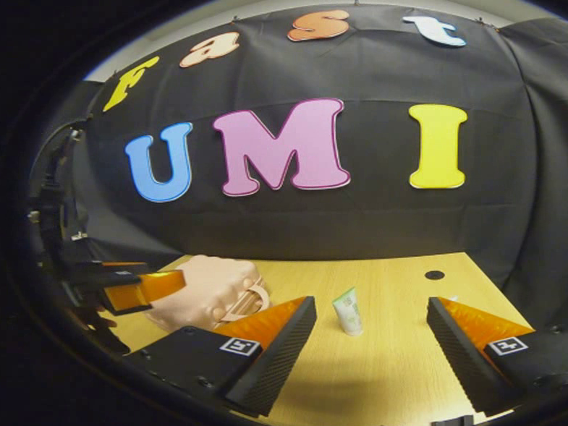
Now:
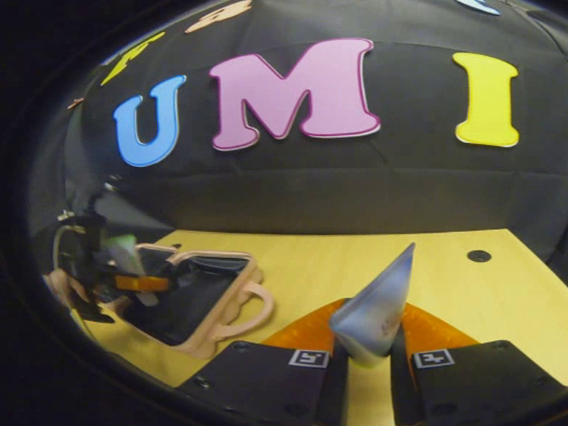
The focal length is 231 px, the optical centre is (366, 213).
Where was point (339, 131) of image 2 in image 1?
[320, 184]
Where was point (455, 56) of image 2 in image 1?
[411, 110]
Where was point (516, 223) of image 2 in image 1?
[473, 246]
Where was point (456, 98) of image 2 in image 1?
[411, 149]
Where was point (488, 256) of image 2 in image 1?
[442, 275]
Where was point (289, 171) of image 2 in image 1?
[283, 212]
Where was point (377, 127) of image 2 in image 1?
[348, 181]
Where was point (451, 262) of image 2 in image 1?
[411, 281]
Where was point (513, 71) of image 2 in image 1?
[463, 116]
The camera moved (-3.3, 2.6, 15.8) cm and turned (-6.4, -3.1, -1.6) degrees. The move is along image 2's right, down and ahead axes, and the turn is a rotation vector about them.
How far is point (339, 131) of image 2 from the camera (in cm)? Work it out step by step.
In image 1: (320, 184)
Lens distortion: too large to triangulate
Depth ≈ 44.1 cm
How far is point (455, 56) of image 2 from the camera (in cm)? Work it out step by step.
In image 1: (411, 110)
Lens distortion: too large to triangulate
Depth ≈ 37.4 cm
